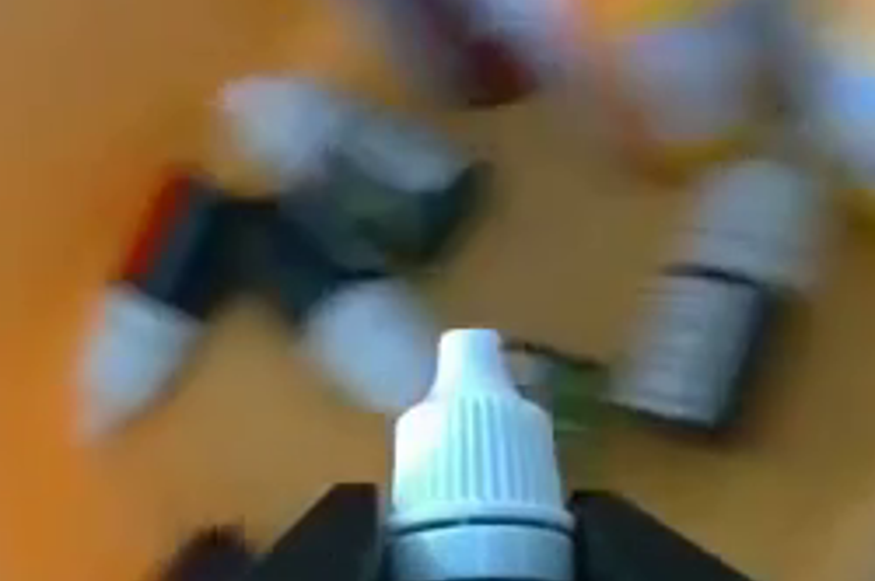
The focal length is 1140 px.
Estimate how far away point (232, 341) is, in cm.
20.0
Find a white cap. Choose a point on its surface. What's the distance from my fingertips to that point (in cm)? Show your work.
Where the fingertips would meet: pixel (498, 550), depth ≈ 11.0 cm
White cap: pixel (474, 435), depth ≈ 10.0 cm
Ahead = object depth - fingertip depth = 10.0 - 11.0 = -1.0 cm
Right of the fingertips ≈ -0.3 cm
Down from the fingertips ≈ -1.2 cm
Distance = sqrt(ahead^2 + right^2 + down^2) = sqrt((-1.0)^2 + (-0.3)^2 + (-1.2)^2) = 1.6 cm
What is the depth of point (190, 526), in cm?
19.6
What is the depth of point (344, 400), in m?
0.190
